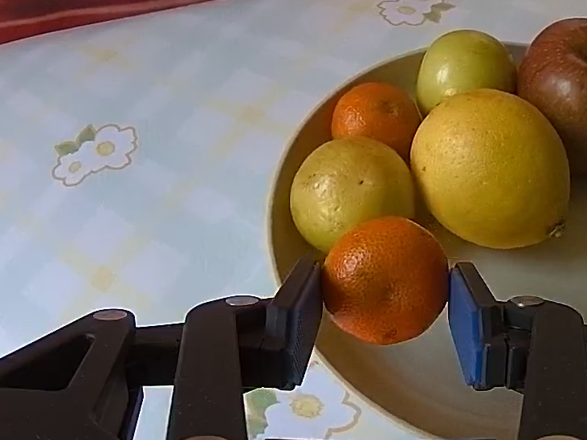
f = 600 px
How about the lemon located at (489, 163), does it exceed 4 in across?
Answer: Nope.
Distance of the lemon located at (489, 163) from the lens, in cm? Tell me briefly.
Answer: The lemon located at (489, 163) has a depth from the camera of 20.1 cm.
